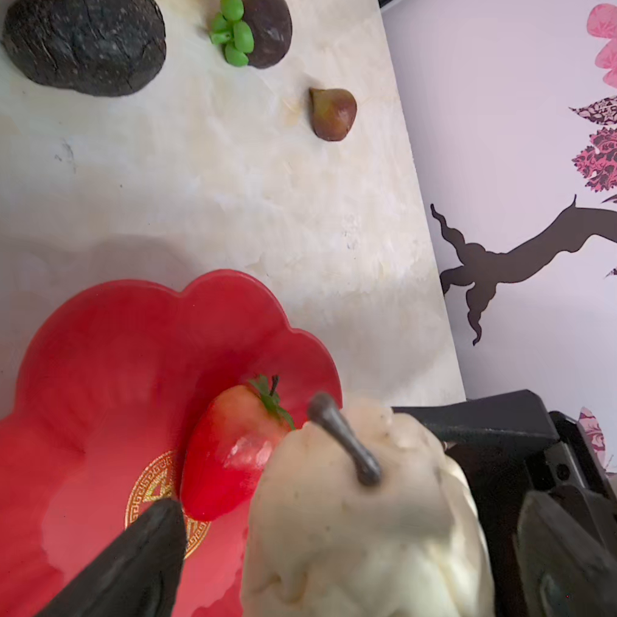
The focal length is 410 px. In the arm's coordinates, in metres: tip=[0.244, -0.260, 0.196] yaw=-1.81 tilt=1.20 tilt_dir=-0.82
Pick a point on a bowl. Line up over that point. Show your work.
Bowl: pixel (10, 478)
Spot straight below the gripper: (37, 504)
Error right in the picture ~ -0.018 m
Error up in the picture ~ 0.010 m
Picture right, in the arm's axes = (cos(yaw), sin(yaw)) = (cos(-1.81), sin(-1.81)) = (-0.237, -0.972)
Picture up, in the arm's axes = (-sin(yaw), cos(yaw)) = (0.972, -0.237)
Move = error right * picture right + error up * picture up = -0.018 * (-0.237, -0.972) + 0.010 * (0.972, -0.237) = (0.014, 0.015) m
Target = tip + move = (0.244, -0.260) + (0.014, 0.015) = (0.258, -0.245) m
Length of the move = sqrt(0.014**2 + 0.015**2) = 0.021 m
Lined up already (within 0.02 m)? 0.021 >= 0.02, so no
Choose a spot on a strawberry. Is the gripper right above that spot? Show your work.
Strawberry: pixel (232, 452)
Spot straight below the gripper: (37, 504)
Error right in the picture ~ 0.082 m
Error up in the picture ~ 0.024 m
Picture right, in the arm's axes = (cos(yaw), sin(yaw)) = (cos(-1.81), sin(-1.81)) = (-0.237, -0.972)
Picture up, in the arm's axes = (-sin(yaw), cos(yaw)) = (0.972, -0.237)
Move = error right * picture right + error up * picture up = 0.082 * (-0.237, -0.972) + 0.024 * (0.972, -0.237) = (0.004, -0.085) m
Target = tip + move = (0.244, -0.260) + (0.004, -0.085) = (0.248, -0.345) m
Length of the move = sqrt(0.004**2 + (-0.085)**2) = 0.085 m
Lined up (within 0.02 m)? 0.085 >= 0.02, so no
